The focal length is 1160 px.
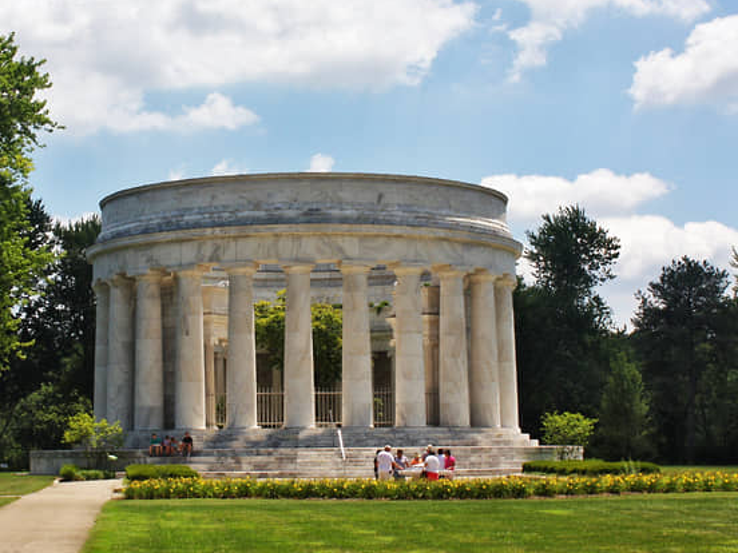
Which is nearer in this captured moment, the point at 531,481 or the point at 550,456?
the point at 531,481

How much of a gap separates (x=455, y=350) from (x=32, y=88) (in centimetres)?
2708

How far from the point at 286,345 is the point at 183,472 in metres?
13.8

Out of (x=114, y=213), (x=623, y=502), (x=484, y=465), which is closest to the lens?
(x=623, y=502)

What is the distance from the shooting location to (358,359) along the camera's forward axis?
196ft

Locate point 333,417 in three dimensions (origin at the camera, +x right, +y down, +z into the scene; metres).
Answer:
(-2.20, 8.69, 71.90)

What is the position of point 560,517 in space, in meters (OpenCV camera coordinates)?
(4.94, 6.22, 30.51)

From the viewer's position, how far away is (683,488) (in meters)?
43.2

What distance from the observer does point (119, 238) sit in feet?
208

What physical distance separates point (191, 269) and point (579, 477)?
25.2 meters

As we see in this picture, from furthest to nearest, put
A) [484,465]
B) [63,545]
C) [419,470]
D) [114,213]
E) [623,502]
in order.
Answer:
[114,213], [484,465], [419,470], [623,502], [63,545]

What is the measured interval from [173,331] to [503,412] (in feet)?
65.5

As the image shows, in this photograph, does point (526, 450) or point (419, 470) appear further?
point (526, 450)

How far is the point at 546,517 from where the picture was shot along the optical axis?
3056 cm

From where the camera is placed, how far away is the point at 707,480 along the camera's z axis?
146ft

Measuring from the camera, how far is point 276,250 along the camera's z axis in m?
59.4

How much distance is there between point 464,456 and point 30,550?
116ft

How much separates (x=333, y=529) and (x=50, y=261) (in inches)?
988

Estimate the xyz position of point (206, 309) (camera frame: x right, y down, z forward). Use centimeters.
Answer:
(-1028, 208, 7319)

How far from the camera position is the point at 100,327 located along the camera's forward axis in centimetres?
6888

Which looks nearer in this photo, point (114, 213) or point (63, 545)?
point (63, 545)

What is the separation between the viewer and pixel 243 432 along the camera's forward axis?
192 feet

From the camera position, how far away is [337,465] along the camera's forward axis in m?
53.1
